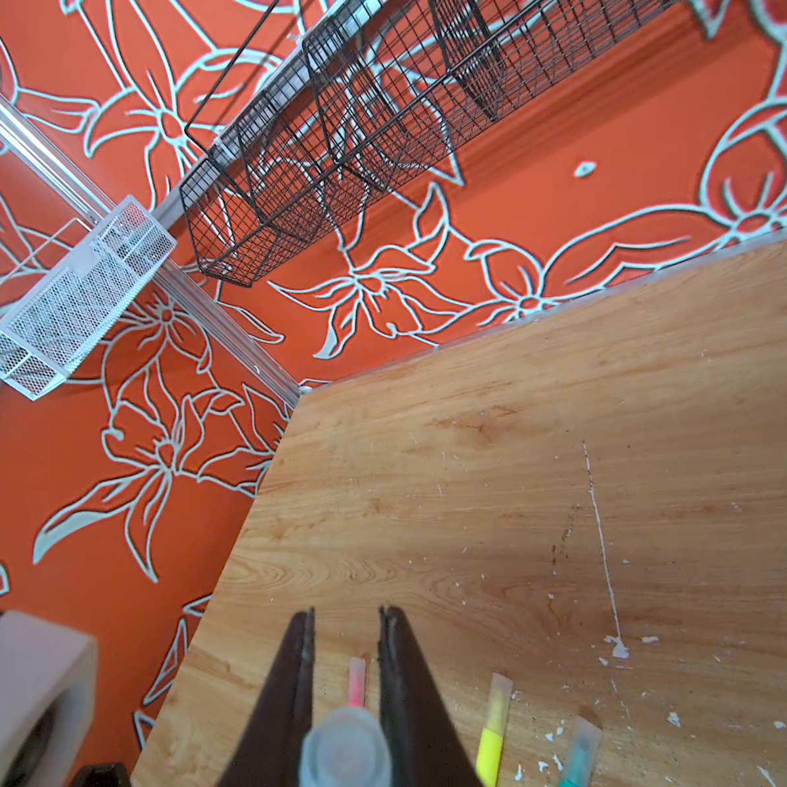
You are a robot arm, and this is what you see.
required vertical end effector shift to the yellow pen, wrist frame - 10.4 inches down.
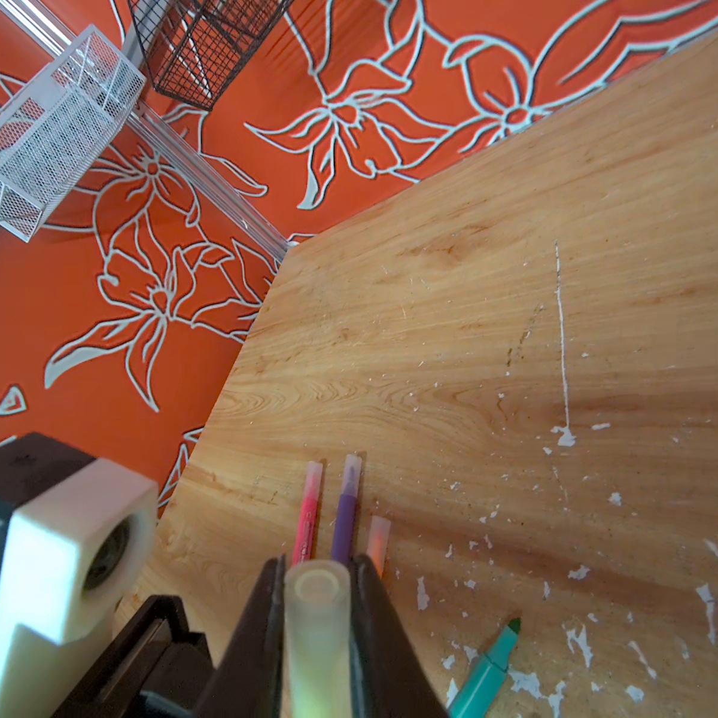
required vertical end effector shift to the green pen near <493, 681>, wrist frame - 6.5 inches down.
